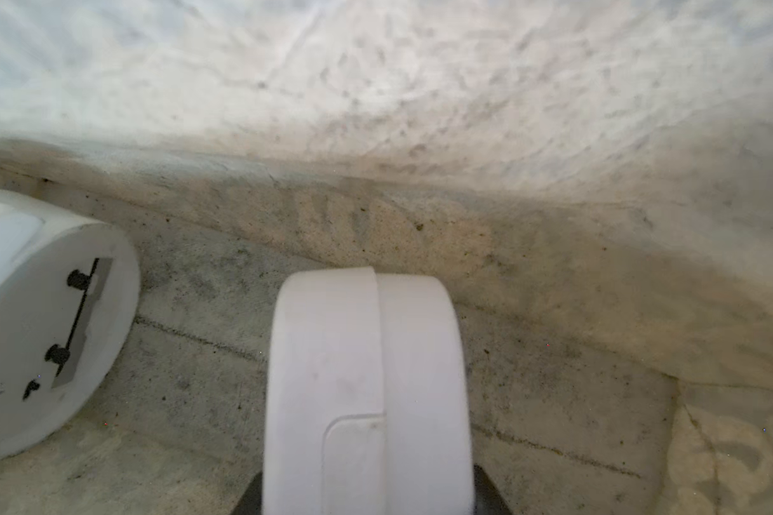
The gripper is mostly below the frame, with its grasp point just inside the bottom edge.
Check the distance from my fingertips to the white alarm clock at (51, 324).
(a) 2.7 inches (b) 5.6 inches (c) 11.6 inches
b
